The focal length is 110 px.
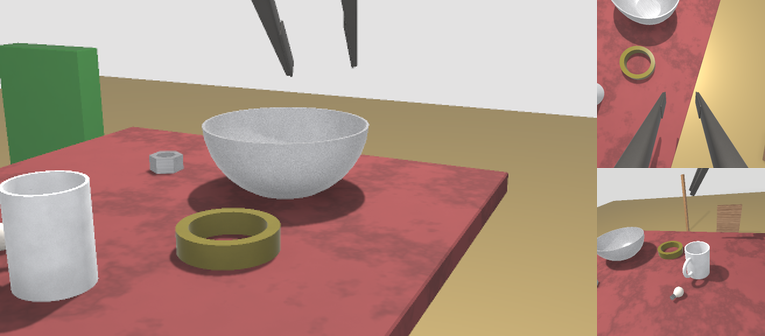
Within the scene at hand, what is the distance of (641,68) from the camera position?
1.146ft

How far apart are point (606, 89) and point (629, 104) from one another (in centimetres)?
8.1

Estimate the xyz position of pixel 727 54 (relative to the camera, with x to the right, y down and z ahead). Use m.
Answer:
(0.521, -0.330, 1.242)

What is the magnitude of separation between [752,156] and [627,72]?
56.50 inches

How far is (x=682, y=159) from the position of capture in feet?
3.364

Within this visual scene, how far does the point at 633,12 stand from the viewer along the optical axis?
361mm

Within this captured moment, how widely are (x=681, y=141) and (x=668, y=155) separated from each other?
789 mm

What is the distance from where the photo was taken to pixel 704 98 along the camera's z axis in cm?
113.5

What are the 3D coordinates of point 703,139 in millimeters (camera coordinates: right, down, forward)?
(215, 544, 1079)

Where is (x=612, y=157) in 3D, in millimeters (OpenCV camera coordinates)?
(-190, 205, 306)

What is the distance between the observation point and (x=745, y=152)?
1.128 meters

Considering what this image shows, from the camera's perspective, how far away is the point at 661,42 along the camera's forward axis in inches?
14.59

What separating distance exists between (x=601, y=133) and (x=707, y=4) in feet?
1.825

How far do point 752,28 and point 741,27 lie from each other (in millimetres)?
157

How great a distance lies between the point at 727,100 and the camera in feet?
3.841

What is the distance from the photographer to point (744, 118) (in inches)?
46.28

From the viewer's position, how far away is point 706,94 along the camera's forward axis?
1.143m

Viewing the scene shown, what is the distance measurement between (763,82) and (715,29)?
81.4 centimetres
